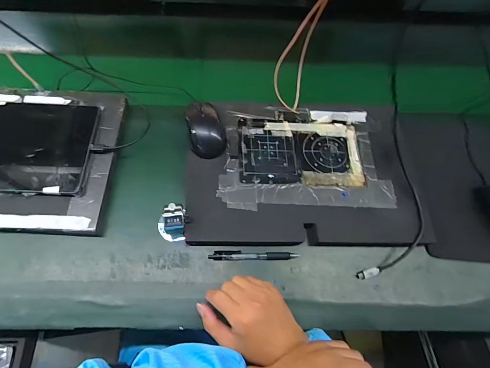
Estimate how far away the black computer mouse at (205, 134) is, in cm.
49.6
